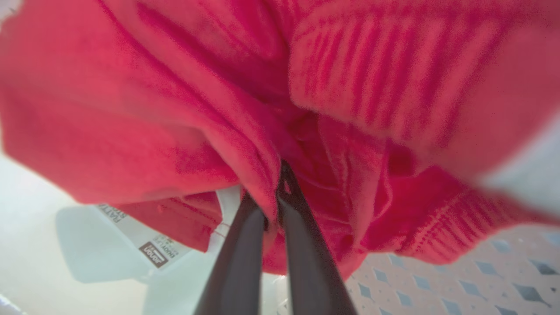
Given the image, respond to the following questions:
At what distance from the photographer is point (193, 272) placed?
140mm

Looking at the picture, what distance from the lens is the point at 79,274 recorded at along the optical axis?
122 millimetres

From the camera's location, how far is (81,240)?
0.119 meters

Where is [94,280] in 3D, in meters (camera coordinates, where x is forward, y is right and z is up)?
(0.125, -0.114, -0.081)

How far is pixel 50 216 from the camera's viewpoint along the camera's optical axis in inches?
4.42

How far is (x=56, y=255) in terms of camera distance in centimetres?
11.7

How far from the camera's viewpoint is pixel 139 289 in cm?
13.3

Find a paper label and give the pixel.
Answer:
(152, 253)

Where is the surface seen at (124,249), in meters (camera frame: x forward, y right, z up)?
(0.126, -0.095, -0.060)

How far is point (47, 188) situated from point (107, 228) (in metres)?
0.038

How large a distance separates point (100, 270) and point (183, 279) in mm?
50

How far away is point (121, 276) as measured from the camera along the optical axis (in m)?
0.129

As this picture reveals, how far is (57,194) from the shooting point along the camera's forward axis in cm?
11.1
